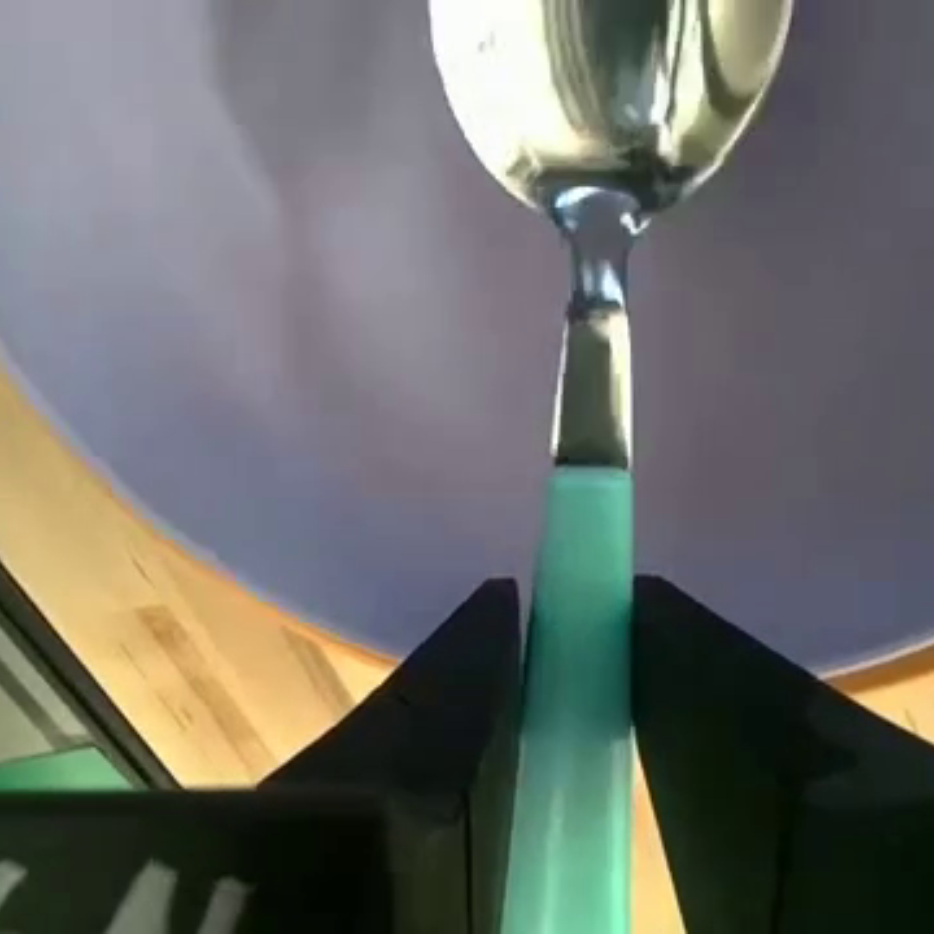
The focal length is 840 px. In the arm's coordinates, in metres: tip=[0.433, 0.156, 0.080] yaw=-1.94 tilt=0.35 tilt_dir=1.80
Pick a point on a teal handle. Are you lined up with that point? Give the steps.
Teal handle: pixel (569, 847)
Going straight down, the gripper lands at: (581, 612)
Gap right in the image ≈ 0.005 m
Gap up in the image ≈ -0.008 m
Image right, in the arm's axes = (cos(yaw), sin(yaw)) = (cos(-1.94), sin(-1.94)) = (-0.361, -0.933)
Image up, in the arm's axes = (-sin(yaw), cos(yaw)) = (0.933, -0.361)
Move = gap right * image right + gap up * image up = 0.005 * (-0.361, -0.933) + (-0.008) * (0.933, -0.361) = (-0.009, -0.002) m
New position = tip + move = (0.433, 0.156) + (-0.009, -0.002) = (0.424, 0.154) m
Distance to move = sqrt((-0.009)^2 + (-0.002)^2) = 0.009 m
Lined up (within 0.02 m)? 0.009 < 0.02, so yes
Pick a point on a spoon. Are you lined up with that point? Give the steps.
Spoon: pixel (585, 120)
Going straight down, the gripper lands at: (581, 612)
Gap right in the image ≈ -0.011 m
Gap up in the image ≈ 0.053 m
Image right, in the arm's axes = (cos(yaw), sin(yaw)) = (cos(-1.94), sin(-1.94)) = (-0.361, -0.933)
Image up, in the arm's axes = (-sin(yaw), cos(yaw)) = (0.933, -0.361)
Move = gap right * image right + gap up * image up = -0.011 * (-0.361, -0.933) + 0.053 * (0.933, -0.361) = (0.053, -0.009) m
New position = tip + move = (0.433, 0.156) + (0.053, -0.009) = (0.486, 0.147) m
Distance to move = sqrt(0.053^2 + (-0.009)^2) = 0.054 m
Lined up (within 0.02 m)? 0.054 >= 0.02, so no
